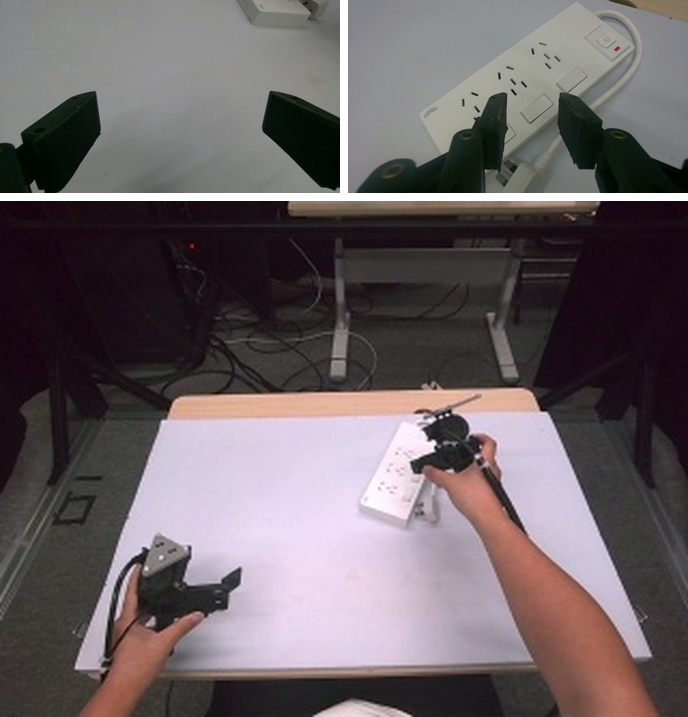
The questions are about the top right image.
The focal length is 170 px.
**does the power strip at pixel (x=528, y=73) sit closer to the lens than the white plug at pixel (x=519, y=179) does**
Nope.

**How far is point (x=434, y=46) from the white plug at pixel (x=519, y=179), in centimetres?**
Around 19.3 cm, point to point.

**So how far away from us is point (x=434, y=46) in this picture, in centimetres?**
It's roughly 22.6 cm from the lens.

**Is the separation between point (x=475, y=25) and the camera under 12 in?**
Yep.

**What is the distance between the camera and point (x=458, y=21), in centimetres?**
Estimated at 23.8 cm.

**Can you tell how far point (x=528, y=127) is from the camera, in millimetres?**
It's roughly 155 mm from the lens.

